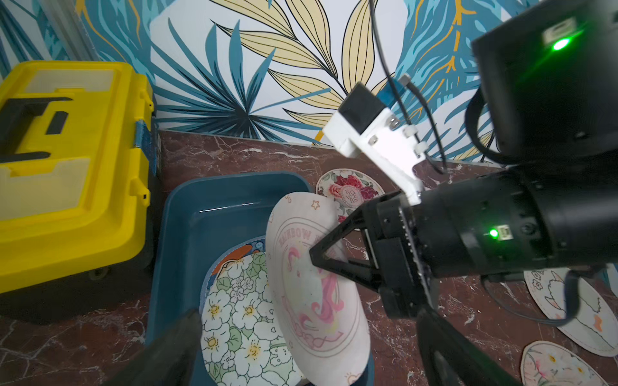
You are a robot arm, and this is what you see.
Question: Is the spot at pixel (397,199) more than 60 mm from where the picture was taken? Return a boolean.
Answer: True

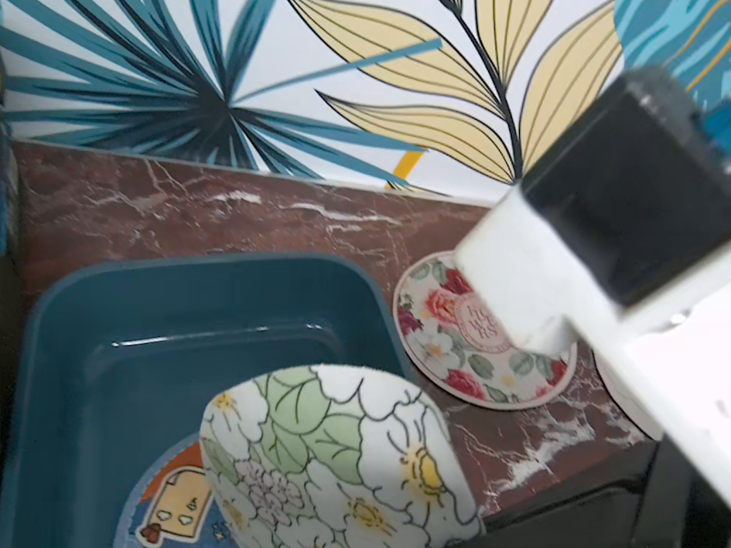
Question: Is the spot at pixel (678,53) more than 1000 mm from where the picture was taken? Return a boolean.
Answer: False

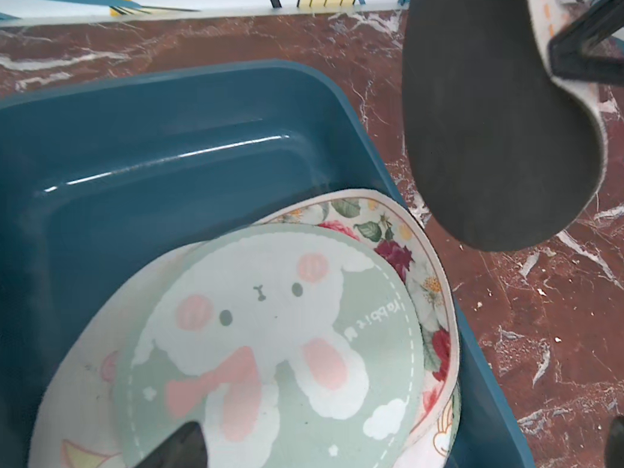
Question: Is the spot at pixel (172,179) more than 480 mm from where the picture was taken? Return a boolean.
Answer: False

